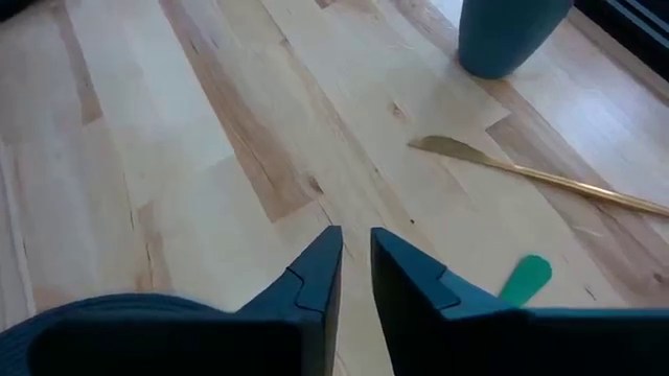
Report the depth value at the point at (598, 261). 23.2 cm or so.
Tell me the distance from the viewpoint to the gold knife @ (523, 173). Around 25.9 cm.
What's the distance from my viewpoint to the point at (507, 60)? It's about 26.3 cm away.
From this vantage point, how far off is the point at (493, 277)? 23.4 cm or so.
